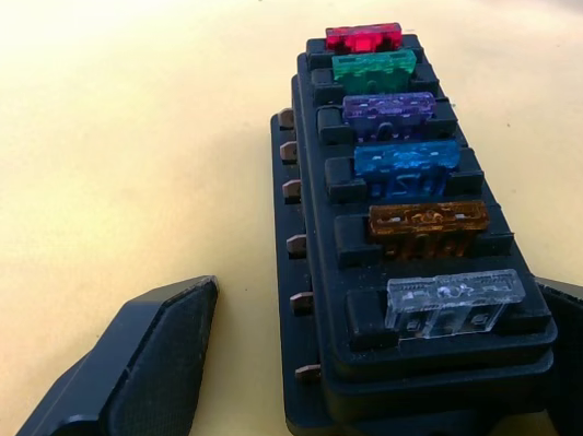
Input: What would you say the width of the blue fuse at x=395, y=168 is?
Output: around 1.1 cm
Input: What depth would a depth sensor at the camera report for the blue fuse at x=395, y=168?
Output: around 8.5 cm
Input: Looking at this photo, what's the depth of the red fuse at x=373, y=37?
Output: around 11.6 cm
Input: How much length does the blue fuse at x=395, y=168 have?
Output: around 2.1 cm
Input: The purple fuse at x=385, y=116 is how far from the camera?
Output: around 9.7 cm
